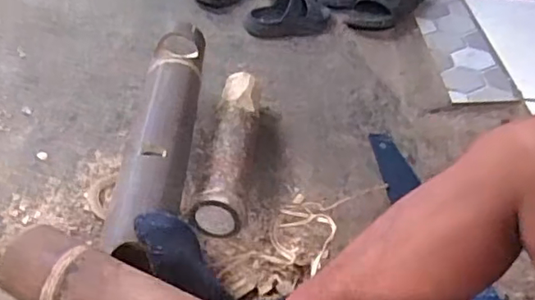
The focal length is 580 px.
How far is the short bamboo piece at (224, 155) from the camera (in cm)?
90.8
